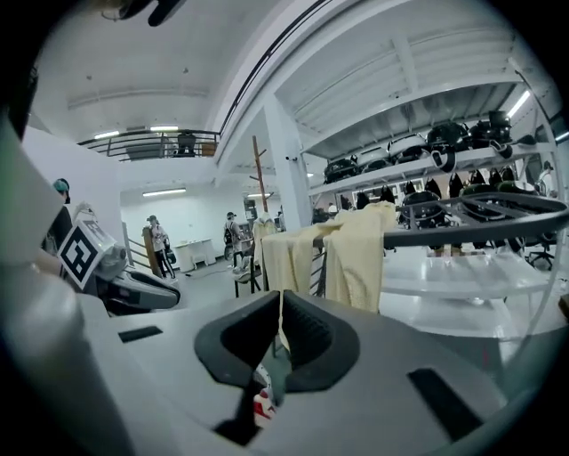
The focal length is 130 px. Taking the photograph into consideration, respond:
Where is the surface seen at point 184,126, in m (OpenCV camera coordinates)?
(-4.014, -3.990, 3.902)

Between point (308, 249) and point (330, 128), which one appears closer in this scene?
point (308, 249)

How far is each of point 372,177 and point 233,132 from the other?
2423mm

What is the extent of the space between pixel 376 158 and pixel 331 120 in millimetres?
1981

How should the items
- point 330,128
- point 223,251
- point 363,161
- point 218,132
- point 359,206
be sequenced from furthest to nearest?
point 223,251
point 218,132
point 330,128
point 359,206
point 363,161

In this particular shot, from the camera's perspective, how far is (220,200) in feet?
14.029

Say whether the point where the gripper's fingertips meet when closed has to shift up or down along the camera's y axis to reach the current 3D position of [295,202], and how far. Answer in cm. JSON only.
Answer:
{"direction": "up", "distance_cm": 26.1}

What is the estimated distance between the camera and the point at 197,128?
4216 millimetres

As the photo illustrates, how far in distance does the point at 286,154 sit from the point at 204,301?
216.6 cm

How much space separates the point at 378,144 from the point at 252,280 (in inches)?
75.07

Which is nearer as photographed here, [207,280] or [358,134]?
[358,134]

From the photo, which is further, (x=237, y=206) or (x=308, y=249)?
(x=237, y=206)

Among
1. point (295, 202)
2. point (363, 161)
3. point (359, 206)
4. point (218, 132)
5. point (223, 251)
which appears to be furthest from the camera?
point (223, 251)

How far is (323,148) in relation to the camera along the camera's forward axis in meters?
1.187

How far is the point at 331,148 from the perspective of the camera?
121.1 cm

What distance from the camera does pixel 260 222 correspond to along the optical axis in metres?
1.105

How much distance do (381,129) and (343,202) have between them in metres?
0.906

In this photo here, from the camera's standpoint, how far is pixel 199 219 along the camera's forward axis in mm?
3837

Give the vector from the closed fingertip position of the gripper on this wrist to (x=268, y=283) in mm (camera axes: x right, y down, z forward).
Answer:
(-44, 140, 315)

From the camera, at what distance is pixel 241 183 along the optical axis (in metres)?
4.813

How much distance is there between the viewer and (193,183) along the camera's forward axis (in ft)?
12.308

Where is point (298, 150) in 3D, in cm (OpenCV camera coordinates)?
(13.8, -74.5, 122.4)

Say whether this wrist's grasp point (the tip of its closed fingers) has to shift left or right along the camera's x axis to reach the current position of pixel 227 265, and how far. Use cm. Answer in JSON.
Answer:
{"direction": "left", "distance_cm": 148.5}

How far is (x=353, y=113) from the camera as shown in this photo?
1840 millimetres

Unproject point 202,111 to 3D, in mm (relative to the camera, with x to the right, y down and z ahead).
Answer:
(-3019, -4175, 3586)

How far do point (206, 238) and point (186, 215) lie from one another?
0.968 m

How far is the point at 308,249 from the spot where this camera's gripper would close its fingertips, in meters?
0.198
